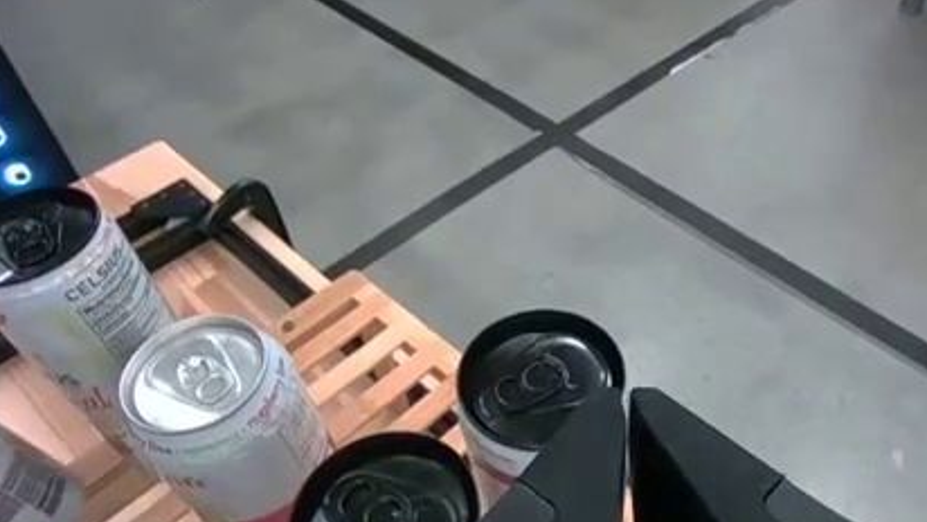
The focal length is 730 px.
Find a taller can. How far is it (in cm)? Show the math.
Pixel: (43, 264)
Edge pixels: (28, 354), (132, 248)
Apparent size = sqrt((132 - 28)^2 + (354 - 248)^2) = 148 px
Actual size ≈ 5.6 cm
Depth = focal length * actual size / apparent size = 730 * 5.6 / 148 = 27.6 cm
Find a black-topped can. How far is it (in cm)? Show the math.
Pixel: (543, 358)
Edge pixels: (466, 435), (592, 323)
Apparent size = sqrt((592 - 466)^2 + (435 - 323)^2) = 169 px
Actual size ≈ 5.7 cm
Depth = focal length * actual size / apparent size = 730 * 5.7 / 169 = 24.6 cm
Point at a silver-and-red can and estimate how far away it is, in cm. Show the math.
Pixel: (223, 419)
Edge pixels: (179, 490), (296, 372)
Apparent size = sqrt((296 - 179)^2 + (490 - 372)^2) = 166 px
Actual size ≈ 6.1 cm
Depth = focal length * actual size / apparent size = 730 * 6.1 / 166 = 26.8 cm
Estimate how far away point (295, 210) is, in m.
1.973
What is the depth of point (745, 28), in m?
2.557
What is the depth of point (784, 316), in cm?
172.8
